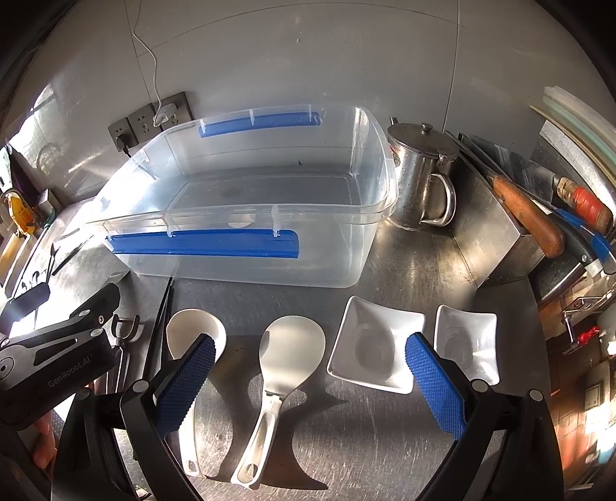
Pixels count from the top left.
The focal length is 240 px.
- Which of the steel lidded mug at (422, 181) and pixel (315, 380) is the camera farther from?
- the steel lidded mug at (422, 181)
